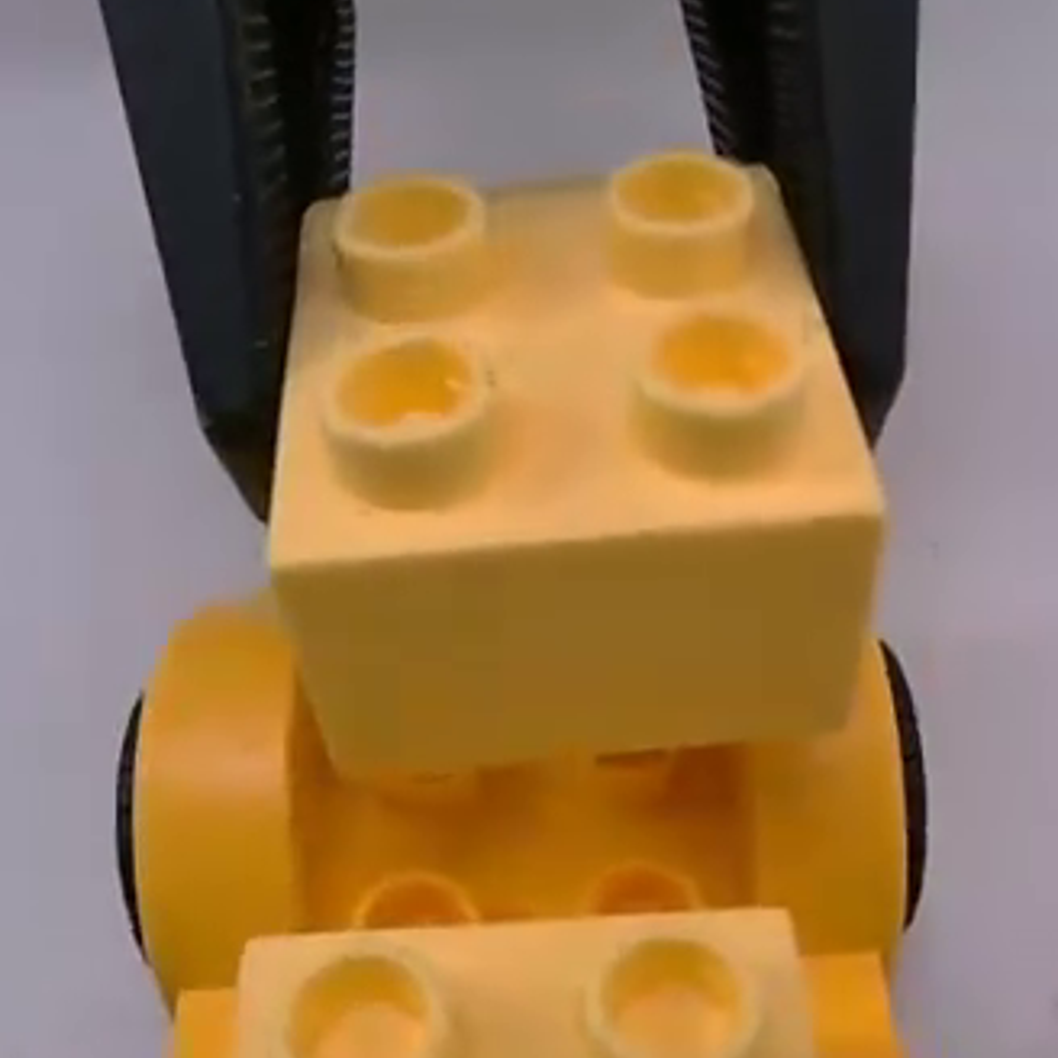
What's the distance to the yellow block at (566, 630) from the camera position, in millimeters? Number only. 70
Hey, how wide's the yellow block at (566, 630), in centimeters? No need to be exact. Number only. 3
